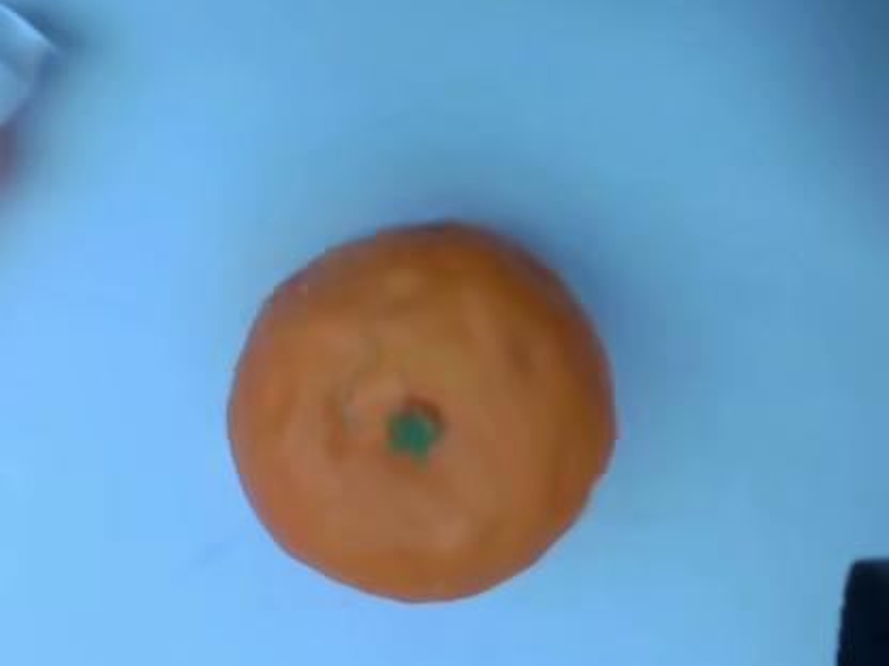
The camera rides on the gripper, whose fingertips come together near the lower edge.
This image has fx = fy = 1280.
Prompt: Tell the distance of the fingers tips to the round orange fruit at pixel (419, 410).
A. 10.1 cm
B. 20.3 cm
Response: A

